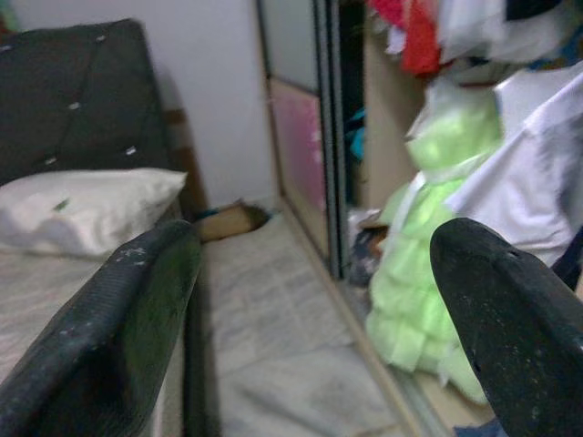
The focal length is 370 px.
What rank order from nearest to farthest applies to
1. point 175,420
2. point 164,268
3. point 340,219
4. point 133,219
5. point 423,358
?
point 164,268, point 175,420, point 423,358, point 133,219, point 340,219

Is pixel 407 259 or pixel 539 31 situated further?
pixel 407 259

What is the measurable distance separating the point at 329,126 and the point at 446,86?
402mm

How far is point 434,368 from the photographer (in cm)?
79.3

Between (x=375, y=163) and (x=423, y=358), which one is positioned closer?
(x=423, y=358)

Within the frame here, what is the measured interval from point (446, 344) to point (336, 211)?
0.525 meters

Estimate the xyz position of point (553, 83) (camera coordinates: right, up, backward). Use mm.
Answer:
(402, 209, -571)

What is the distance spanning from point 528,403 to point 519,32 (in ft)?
2.089

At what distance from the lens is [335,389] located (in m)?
0.952

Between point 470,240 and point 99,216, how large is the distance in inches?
38.65

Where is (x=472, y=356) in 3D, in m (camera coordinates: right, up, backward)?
(0.040, -0.031, -0.083)

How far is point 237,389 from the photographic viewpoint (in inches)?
38.48

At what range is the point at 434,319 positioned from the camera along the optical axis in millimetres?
773

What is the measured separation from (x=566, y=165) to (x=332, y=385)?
73.0 cm

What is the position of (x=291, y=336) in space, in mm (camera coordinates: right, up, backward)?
(-10, -361, -1130)

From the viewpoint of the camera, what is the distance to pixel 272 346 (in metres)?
1.102

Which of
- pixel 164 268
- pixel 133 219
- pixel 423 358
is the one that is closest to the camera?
pixel 164 268

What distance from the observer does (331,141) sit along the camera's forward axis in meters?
1.076

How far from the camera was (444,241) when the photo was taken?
0.306ft

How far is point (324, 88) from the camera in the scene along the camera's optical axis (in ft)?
3.324

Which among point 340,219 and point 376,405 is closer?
point 376,405

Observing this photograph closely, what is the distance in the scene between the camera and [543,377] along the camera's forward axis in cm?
6.1

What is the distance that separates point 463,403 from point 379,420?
0.200m
